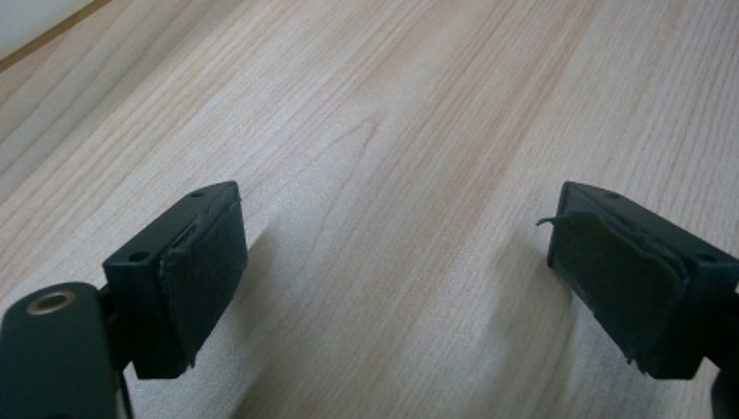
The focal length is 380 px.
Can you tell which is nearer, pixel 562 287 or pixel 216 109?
pixel 562 287

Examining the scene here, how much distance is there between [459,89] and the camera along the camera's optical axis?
12.5 cm

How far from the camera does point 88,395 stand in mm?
45

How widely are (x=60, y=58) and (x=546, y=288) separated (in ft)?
0.563

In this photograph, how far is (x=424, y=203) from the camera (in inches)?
4.23

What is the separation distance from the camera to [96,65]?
12.8 cm

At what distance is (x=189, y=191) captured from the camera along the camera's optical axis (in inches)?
4.28

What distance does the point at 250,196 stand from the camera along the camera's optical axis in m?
0.108

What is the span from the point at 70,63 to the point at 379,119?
0.354ft

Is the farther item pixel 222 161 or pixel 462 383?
pixel 222 161

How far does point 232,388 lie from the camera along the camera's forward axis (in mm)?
87

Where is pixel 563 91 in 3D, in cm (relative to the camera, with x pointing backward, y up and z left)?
(-12.5, 3.9, -6.4)

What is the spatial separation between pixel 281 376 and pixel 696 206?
0.123 metres

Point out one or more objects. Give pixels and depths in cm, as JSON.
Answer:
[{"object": "pale wooden desk", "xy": [419, 105], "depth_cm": 12.2}]

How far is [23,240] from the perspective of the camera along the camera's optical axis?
102 millimetres

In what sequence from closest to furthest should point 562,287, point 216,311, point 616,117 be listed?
point 216,311 < point 562,287 < point 616,117

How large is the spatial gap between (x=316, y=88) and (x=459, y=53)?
0.169ft

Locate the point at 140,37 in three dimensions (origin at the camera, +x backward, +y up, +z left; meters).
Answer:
(-0.134, 0.061, 0.082)
